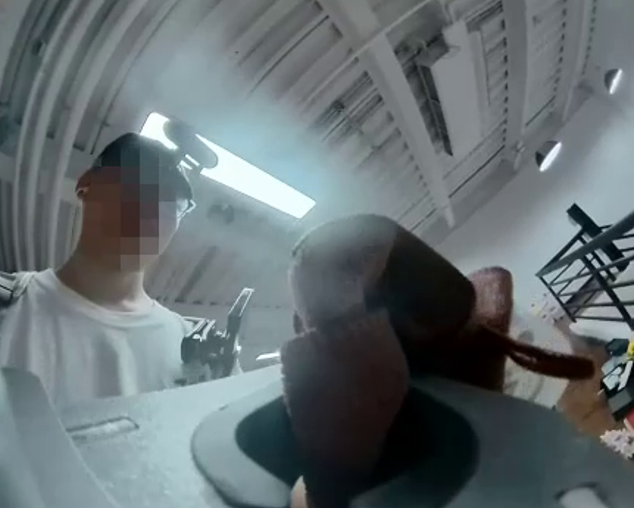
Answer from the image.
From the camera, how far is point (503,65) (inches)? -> Looks like 66.7 inches.
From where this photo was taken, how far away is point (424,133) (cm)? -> Close to 186.6 centimetres.
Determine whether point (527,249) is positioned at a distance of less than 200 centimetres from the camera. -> Nope
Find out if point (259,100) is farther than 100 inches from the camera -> Nope
